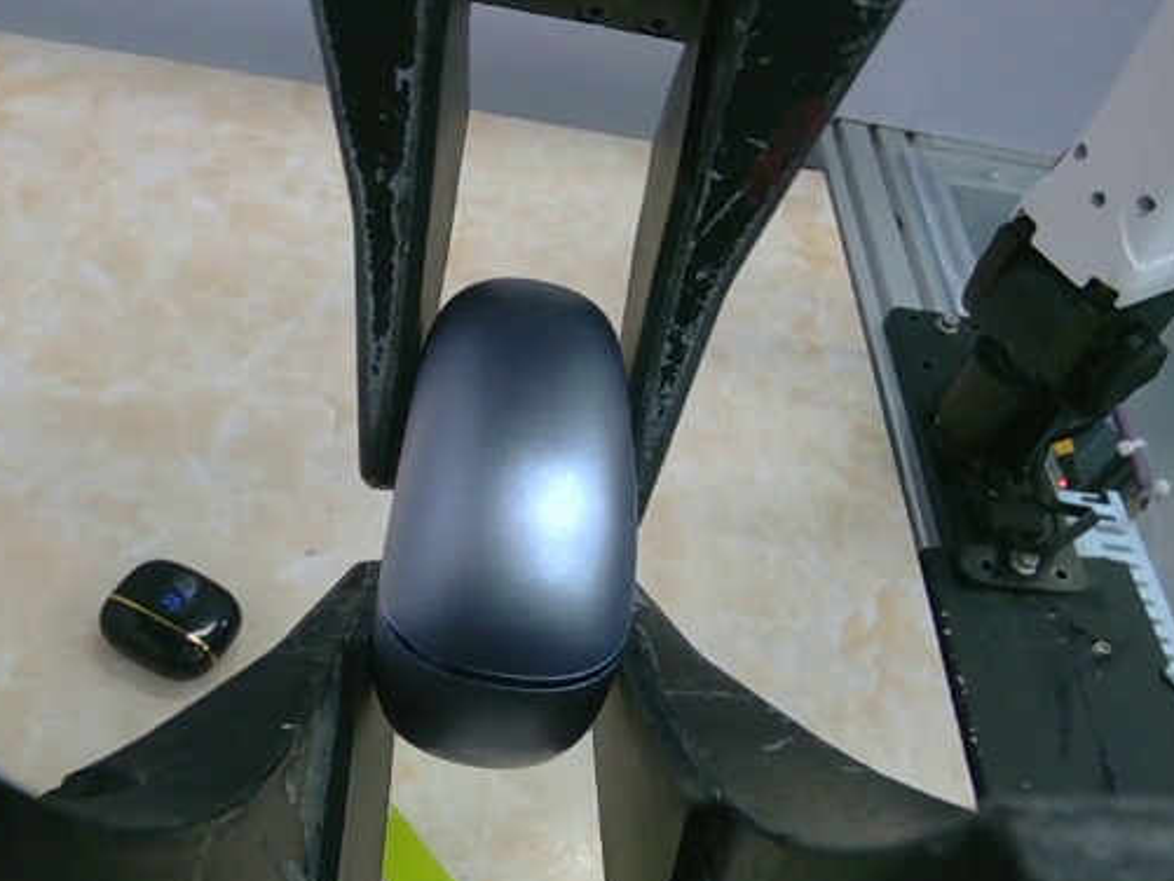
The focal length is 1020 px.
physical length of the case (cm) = 6.0
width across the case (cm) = 2.9
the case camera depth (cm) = 11.3
